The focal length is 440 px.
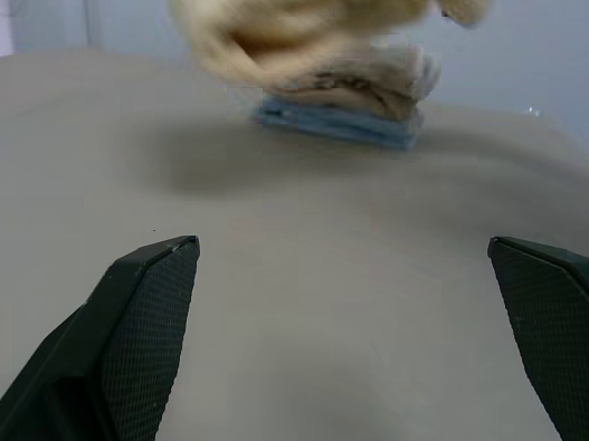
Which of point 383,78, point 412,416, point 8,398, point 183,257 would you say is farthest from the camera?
point 383,78

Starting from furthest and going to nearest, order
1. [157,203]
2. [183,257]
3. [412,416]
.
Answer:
[157,203] > [412,416] > [183,257]

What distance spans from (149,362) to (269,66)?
17.0 cm

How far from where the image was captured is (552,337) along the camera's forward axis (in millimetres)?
78

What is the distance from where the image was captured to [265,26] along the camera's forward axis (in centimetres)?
20.1

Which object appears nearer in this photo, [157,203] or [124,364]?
[124,364]

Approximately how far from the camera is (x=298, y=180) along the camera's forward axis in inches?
12.48

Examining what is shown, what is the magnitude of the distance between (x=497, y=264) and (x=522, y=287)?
0.039 ft

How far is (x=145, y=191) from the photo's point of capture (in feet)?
0.88

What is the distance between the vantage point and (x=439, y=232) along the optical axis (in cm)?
26.9

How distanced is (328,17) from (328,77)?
19.1 centimetres

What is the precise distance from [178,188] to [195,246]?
0.611 ft

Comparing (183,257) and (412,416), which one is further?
(412,416)

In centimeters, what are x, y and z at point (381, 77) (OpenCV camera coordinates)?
(7.6, -12.5, 38.1)

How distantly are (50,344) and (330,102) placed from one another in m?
0.36

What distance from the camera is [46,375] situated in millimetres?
58

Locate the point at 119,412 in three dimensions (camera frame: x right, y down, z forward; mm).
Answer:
(-25, 28, 64)

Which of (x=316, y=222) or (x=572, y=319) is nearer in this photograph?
(x=572, y=319)

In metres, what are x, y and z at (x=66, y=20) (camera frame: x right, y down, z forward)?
(-0.405, -0.356, 0.771)

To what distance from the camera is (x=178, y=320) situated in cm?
8.9

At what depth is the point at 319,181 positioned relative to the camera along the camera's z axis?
0.32m

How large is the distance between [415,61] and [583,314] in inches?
14.53

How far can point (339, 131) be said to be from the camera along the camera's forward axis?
415mm
